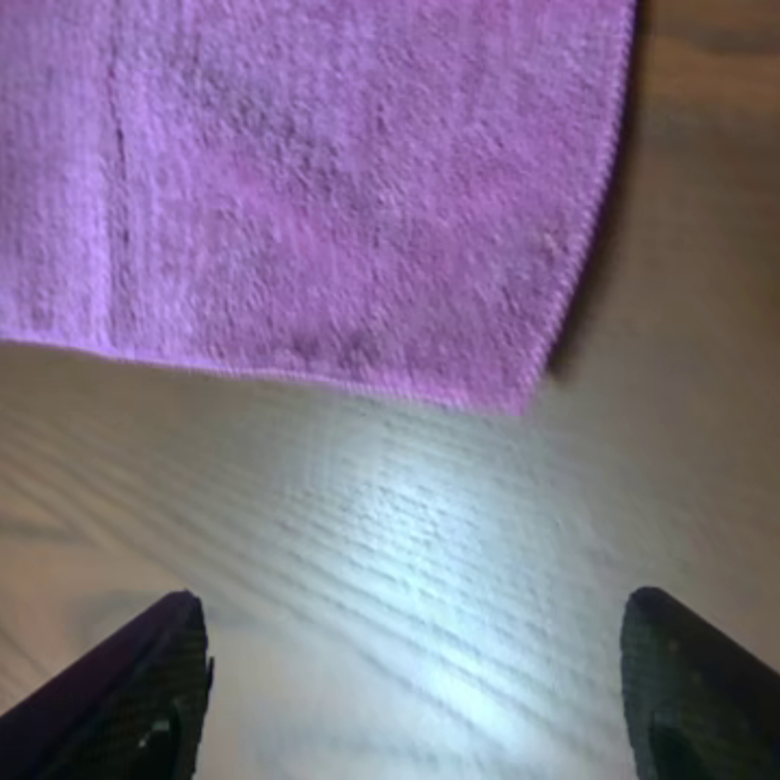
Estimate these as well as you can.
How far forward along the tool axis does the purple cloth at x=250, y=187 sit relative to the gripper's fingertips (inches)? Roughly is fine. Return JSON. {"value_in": 6}
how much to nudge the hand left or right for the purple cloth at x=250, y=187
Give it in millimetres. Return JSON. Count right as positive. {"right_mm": -51}
